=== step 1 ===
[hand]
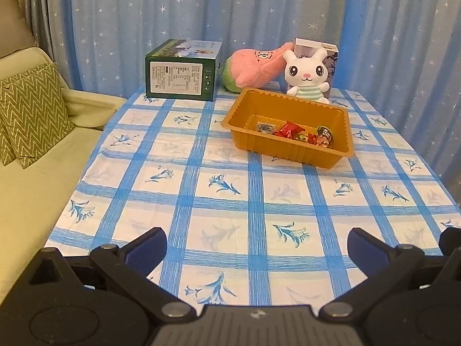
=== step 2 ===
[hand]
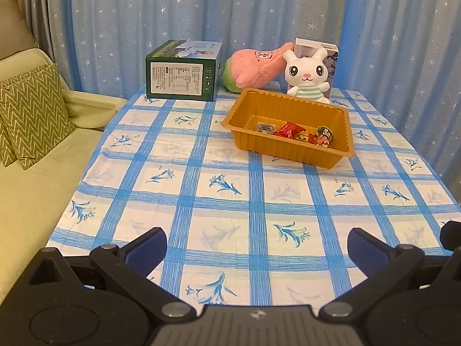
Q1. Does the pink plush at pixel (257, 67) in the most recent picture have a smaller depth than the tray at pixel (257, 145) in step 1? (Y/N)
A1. N

